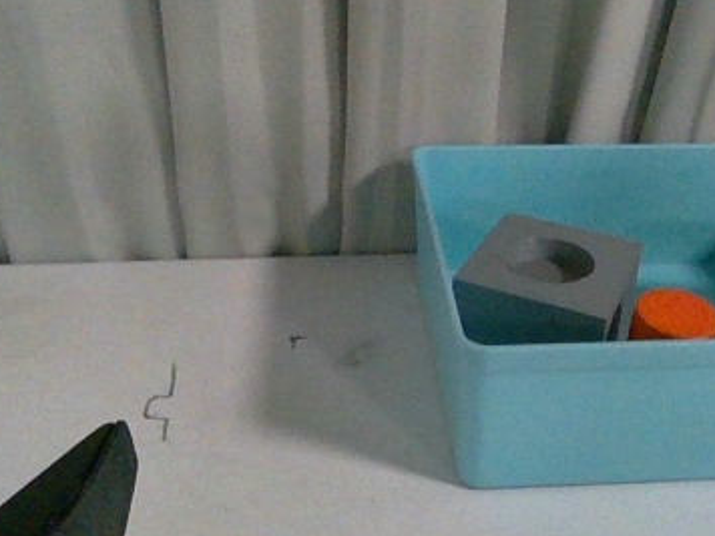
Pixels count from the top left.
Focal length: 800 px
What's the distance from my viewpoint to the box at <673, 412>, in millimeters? 400 millimeters
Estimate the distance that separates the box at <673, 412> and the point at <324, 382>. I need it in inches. 8.4 inches
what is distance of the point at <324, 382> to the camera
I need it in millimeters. 514 millimeters
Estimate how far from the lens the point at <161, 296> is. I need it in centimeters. 59.8 centimeters
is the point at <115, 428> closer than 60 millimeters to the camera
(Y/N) N
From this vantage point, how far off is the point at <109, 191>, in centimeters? 60.3 centimeters
